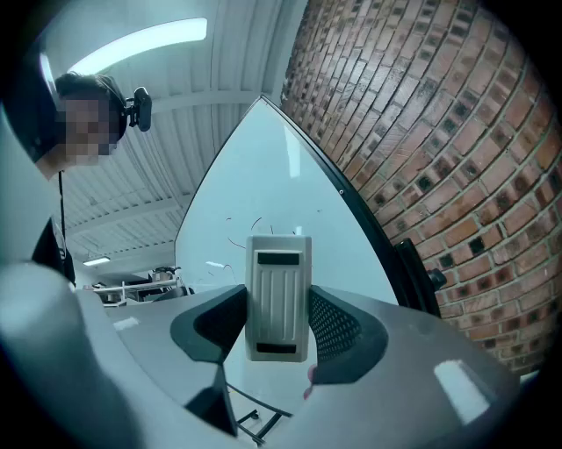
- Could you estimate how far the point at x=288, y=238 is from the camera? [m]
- About 0.097 meters.
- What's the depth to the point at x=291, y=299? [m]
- About 0.086 meters.
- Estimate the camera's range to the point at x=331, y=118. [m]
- About 0.545 meters.
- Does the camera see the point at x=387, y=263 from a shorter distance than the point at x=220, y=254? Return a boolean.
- True
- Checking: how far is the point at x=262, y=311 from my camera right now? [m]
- About 0.084 meters.
